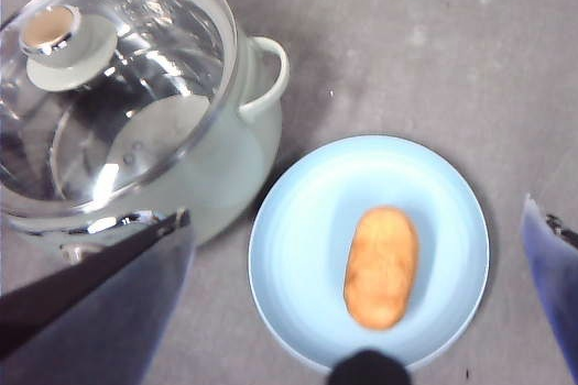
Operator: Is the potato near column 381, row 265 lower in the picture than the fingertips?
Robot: Yes.
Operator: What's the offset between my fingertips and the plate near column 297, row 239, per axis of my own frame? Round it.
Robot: Approximately 6 cm to the left, 18 cm down and 26 cm forward.
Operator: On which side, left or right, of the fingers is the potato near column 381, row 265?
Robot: Confirmed: right.
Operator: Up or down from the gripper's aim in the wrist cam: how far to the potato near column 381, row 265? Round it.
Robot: Should be 16 cm down.
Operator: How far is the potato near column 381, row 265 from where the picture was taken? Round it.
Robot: The camera is 37 cm from the potato near column 381, row 265.
